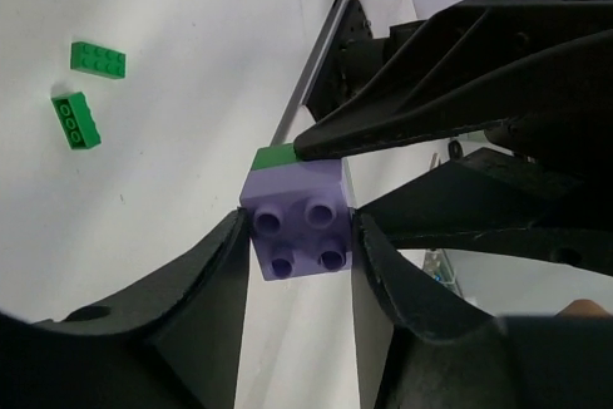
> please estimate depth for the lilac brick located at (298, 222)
14.7 cm
